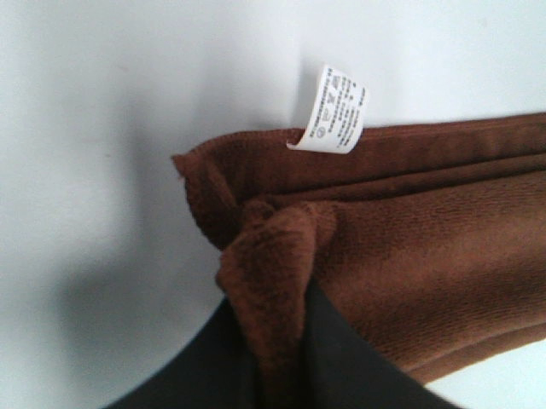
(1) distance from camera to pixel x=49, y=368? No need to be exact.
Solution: 15 centimetres
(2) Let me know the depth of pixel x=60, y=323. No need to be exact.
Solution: 15 centimetres
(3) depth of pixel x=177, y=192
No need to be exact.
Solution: 16 centimetres
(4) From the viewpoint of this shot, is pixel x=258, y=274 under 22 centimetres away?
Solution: yes
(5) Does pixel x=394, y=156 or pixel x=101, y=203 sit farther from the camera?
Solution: pixel x=394, y=156
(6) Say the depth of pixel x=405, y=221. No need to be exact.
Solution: 16 centimetres
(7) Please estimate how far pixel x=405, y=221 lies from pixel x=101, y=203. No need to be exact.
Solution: 11 centimetres
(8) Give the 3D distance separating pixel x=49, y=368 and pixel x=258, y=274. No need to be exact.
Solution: 11 centimetres
